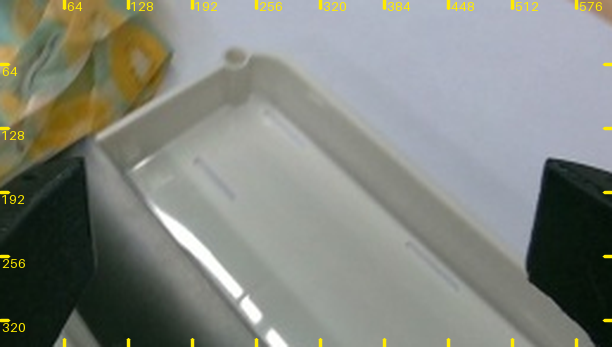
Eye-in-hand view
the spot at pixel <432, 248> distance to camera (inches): 11.3
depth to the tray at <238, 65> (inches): 11.6
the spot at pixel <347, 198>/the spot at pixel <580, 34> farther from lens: spot at pixel <580, 34>
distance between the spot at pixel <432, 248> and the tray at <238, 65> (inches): 5.9
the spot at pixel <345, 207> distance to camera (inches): 11.6
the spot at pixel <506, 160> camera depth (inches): 12.9
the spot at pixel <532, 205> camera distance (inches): 12.4
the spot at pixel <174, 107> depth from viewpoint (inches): 11.2
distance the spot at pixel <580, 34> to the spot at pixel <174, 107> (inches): 12.0
